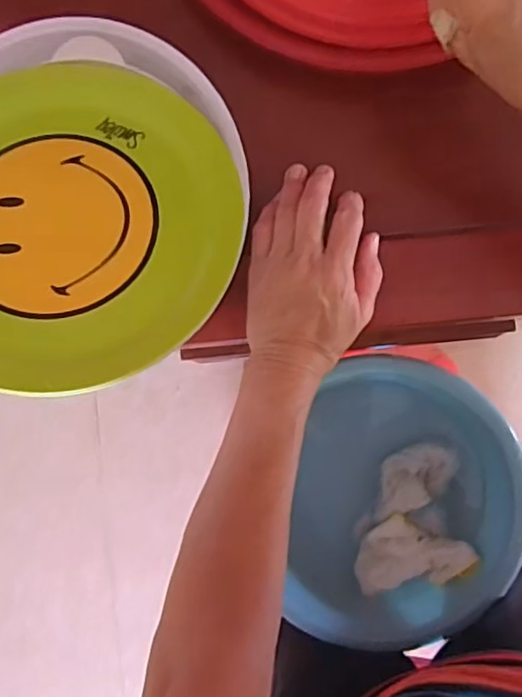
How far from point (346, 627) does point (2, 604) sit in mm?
951

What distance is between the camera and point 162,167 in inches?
13.97

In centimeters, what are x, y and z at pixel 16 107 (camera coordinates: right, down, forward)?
(-13.9, -13.7, 35.0)

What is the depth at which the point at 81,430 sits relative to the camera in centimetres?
131.2

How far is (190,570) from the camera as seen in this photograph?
30.6 centimetres

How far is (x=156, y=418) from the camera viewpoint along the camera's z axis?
4.254 ft

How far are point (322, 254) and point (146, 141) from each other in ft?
0.415

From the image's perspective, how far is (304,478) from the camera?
0.763m

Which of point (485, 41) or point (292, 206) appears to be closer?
point (485, 41)

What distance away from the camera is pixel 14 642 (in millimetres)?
1314

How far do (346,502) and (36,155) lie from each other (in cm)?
55.5

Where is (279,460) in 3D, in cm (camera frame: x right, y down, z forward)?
(1.1, 6.6, 35.3)

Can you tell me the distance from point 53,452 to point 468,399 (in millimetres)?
964

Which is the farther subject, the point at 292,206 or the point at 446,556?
the point at 446,556

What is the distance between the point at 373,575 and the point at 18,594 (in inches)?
36.87

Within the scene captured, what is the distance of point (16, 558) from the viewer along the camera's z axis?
51.92 inches

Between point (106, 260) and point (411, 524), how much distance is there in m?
0.518

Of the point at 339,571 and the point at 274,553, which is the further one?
the point at 339,571

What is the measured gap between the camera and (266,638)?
28.3cm

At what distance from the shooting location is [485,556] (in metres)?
0.669

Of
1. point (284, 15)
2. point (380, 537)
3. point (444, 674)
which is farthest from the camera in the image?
point (380, 537)

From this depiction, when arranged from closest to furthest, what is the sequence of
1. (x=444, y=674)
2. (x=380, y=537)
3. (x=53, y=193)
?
(x=53, y=193) < (x=444, y=674) < (x=380, y=537)

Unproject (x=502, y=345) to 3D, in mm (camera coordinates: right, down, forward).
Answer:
(472, -5, 1178)
